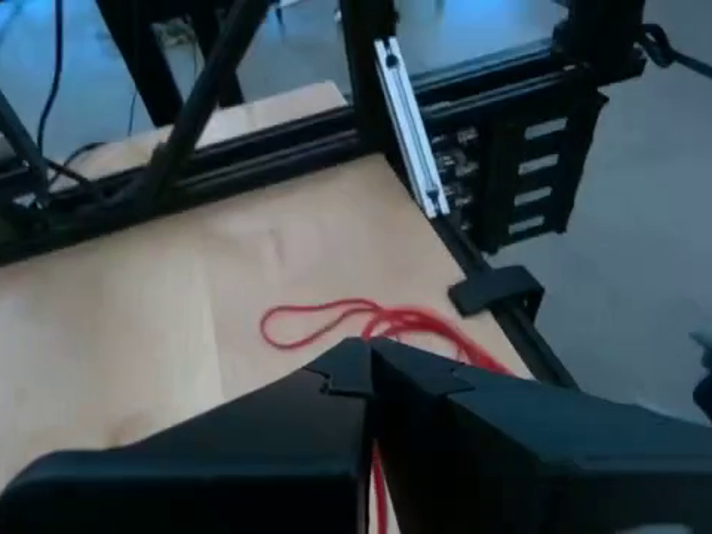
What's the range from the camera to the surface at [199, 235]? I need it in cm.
41.1cm
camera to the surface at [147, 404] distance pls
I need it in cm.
30.0cm
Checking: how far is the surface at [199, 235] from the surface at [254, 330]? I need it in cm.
12.5cm
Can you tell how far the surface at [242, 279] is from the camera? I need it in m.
0.367m
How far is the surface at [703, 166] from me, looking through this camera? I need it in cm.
144.8cm
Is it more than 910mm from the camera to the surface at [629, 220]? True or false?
True
